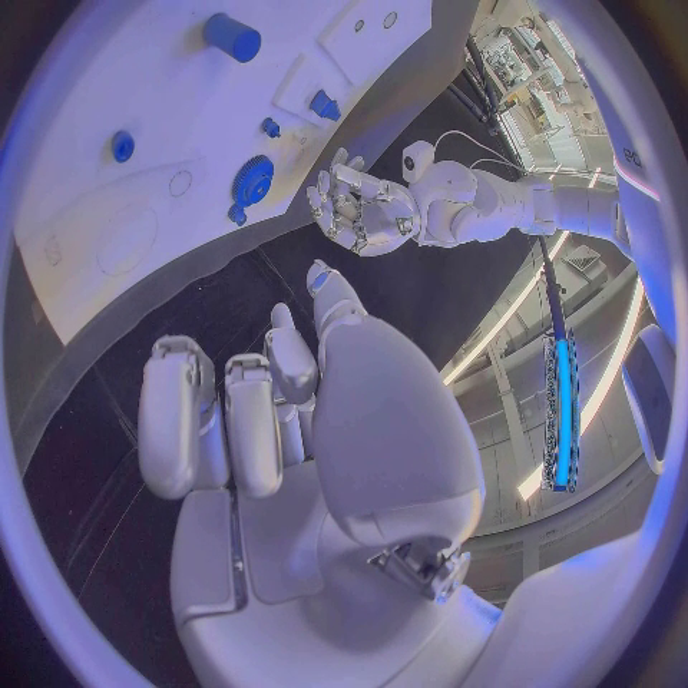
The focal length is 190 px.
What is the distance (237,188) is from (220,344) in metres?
0.635

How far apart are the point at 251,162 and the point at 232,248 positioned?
15.9 cm

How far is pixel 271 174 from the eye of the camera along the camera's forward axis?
20.6 cm

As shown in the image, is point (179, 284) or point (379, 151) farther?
point (379, 151)

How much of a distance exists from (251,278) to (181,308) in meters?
0.353

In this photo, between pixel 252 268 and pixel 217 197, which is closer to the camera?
pixel 217 197

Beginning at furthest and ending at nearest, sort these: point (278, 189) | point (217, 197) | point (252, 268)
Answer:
1. point (252, 268)
2. point (278, 189)
3. point (217, 197)

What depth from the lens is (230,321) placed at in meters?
0.738

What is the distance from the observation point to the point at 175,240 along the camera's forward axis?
0.159m

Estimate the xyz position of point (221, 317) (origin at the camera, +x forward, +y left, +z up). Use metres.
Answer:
(0.718, 0.484, 0.085)

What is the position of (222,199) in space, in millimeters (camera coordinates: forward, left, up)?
(185, 138, 138)

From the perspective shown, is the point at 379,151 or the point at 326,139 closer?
the point at 326,139

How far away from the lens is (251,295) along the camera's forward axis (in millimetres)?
842

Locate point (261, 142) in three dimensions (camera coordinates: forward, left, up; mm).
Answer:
(163, 86, 181)

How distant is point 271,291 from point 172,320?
18.80 inches

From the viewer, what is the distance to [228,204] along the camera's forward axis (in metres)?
0.200

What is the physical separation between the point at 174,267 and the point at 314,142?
25.4 centimetres

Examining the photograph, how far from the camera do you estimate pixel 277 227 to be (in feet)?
1.323

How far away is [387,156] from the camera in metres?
0.560

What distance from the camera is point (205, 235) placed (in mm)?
204

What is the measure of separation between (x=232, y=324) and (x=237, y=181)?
0.661 m

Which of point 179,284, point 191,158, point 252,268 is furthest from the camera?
point 252,268

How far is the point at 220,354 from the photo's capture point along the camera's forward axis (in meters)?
0.677
